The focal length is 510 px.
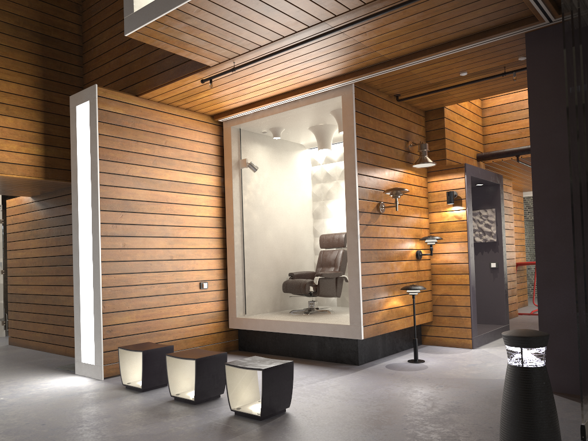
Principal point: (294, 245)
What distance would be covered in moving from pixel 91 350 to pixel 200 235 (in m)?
1.83

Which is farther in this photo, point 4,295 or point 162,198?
point 4,295

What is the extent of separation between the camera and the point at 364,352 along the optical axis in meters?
5.63

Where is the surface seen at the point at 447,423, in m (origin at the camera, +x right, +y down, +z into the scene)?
(1.07, 1.24, 3.54)

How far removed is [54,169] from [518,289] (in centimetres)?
919

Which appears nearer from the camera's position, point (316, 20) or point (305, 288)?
point (316, 20)

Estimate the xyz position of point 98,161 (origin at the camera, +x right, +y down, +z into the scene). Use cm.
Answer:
(-204, -88, 532)

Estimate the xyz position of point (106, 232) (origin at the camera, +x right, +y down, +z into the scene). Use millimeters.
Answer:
(-1972, -144, 5349)

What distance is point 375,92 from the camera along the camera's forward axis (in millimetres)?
5722

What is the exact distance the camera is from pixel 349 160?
5385 millimetres

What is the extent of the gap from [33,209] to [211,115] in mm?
3072

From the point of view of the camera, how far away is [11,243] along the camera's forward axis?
788 centimetres

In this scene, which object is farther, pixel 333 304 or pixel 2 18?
pixel 333 304

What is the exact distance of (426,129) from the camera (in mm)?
6676

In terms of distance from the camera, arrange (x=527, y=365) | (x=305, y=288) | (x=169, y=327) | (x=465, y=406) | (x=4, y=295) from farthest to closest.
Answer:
(x=4, y=295) > (x=305, y=288) > (x=169, y=327) > (x=465, y=406) > (x=527, y=365)

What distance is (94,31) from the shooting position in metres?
6.29

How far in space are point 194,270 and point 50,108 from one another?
2610mm

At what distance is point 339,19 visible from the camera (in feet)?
13.2

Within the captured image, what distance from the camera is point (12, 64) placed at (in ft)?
19.1

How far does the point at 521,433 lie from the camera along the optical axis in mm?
2995

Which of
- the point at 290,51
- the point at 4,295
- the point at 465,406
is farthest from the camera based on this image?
the point at 4,295

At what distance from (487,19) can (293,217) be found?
3.95 m

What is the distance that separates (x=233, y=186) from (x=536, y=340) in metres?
4.38
